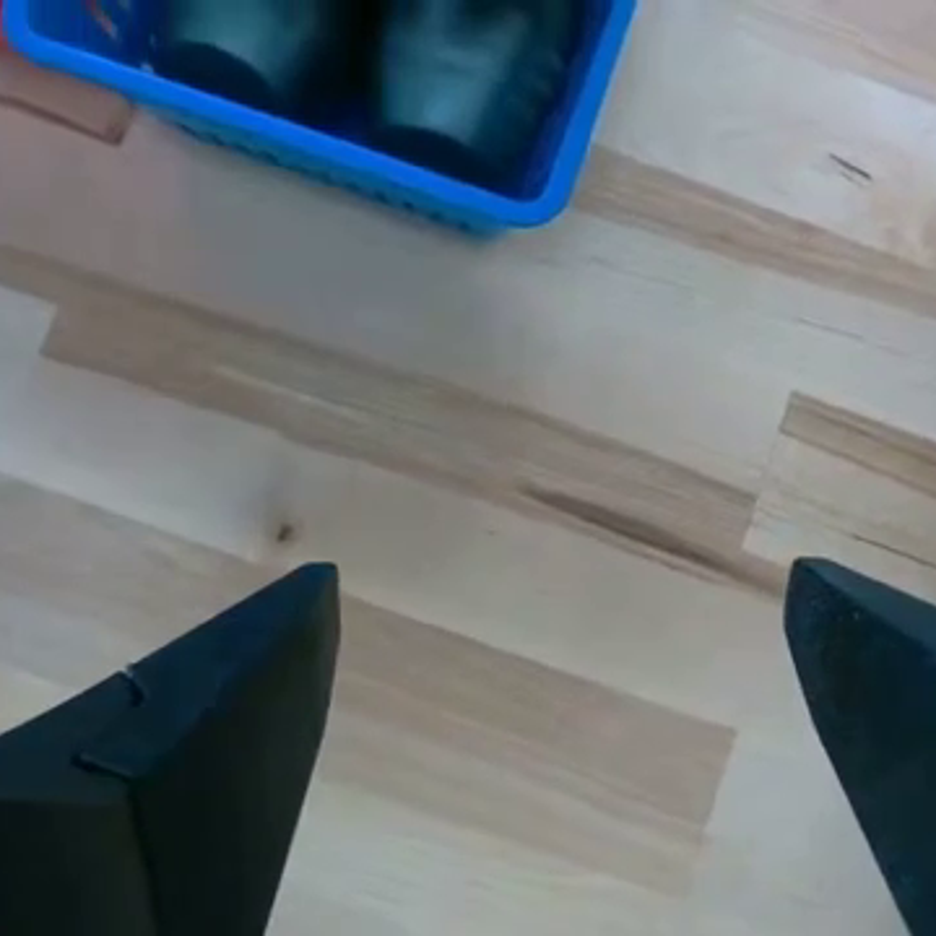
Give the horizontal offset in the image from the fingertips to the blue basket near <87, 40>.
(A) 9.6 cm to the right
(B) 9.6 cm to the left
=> B
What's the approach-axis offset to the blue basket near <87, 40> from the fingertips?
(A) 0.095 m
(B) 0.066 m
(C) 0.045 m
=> A
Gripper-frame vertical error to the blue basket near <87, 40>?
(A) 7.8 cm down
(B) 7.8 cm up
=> B
